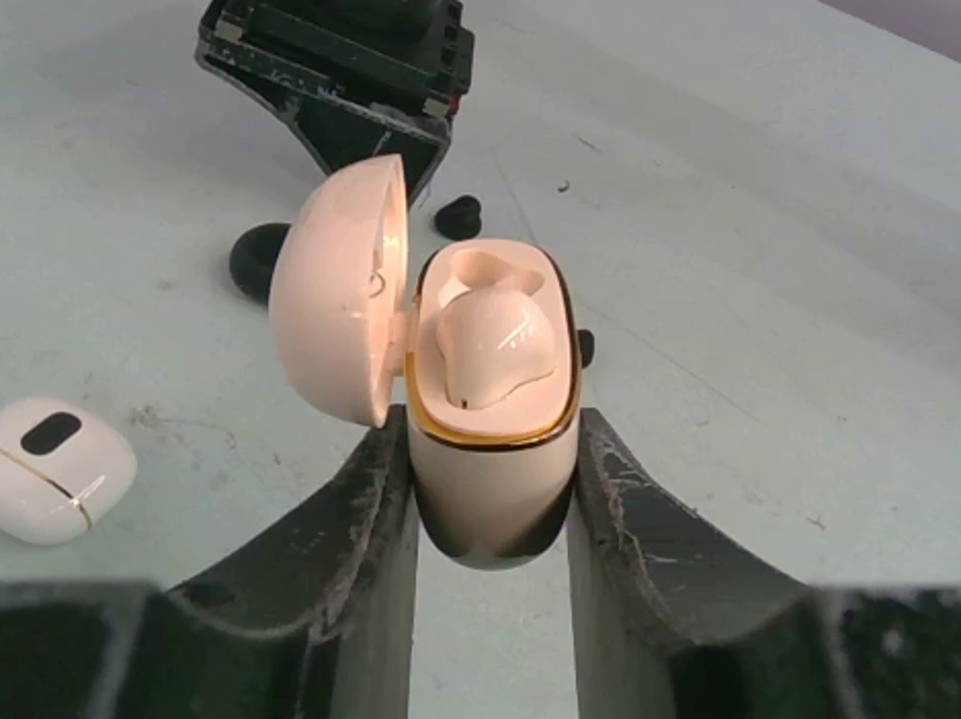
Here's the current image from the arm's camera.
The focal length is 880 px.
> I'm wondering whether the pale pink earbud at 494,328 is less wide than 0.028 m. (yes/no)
Yes
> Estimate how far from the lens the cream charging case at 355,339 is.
The cream charging case at 355,339 lies at roughly 0.10 m from the camera.
